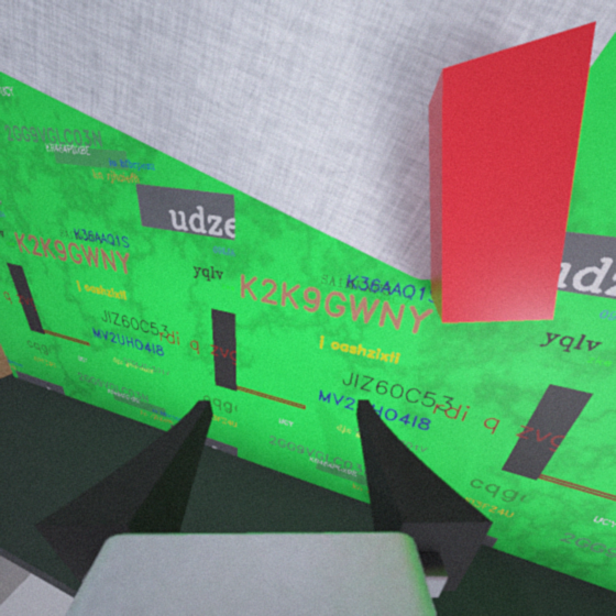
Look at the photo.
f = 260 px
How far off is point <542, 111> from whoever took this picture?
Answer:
It's 0.11 m away.
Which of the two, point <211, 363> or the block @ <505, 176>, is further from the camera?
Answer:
That would be point <211, 363>.
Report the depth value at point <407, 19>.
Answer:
I'd say 0.15 m.
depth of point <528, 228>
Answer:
Depth: 0.13 m.
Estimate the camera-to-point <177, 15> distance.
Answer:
Roughly 0.18 m.
